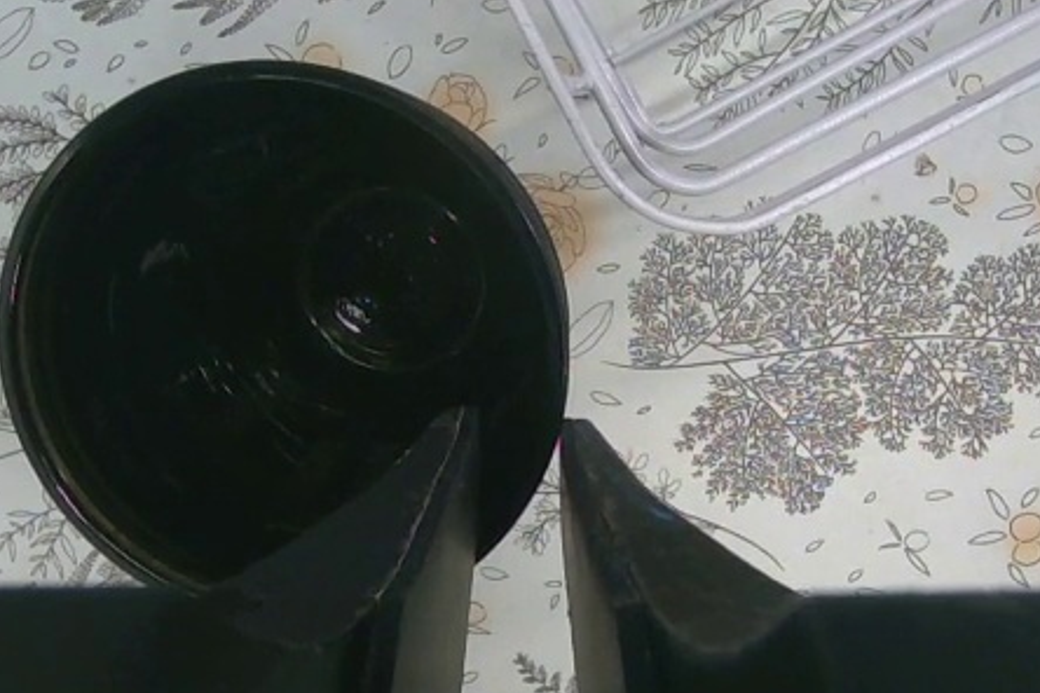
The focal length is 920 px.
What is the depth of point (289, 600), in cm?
7.5
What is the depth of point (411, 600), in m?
0.076
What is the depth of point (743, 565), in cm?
8.6
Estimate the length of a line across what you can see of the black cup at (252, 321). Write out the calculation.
Physical size ≈ 9.1 cm
Endpoints: (2, 353), (559, 283)
Size in pixels = √((559 - 2)² + (353 - 283)²) = 561 px
